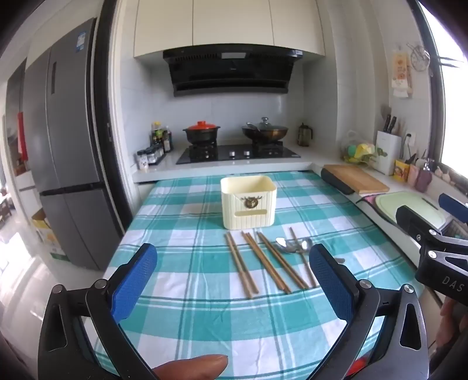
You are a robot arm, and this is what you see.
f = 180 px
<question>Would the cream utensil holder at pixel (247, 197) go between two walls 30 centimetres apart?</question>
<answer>yes</answer>
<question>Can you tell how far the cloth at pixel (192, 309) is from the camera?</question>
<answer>12.1 inches</answer>
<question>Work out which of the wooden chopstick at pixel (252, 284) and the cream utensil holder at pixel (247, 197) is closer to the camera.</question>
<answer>the wooden chopstick</answer>
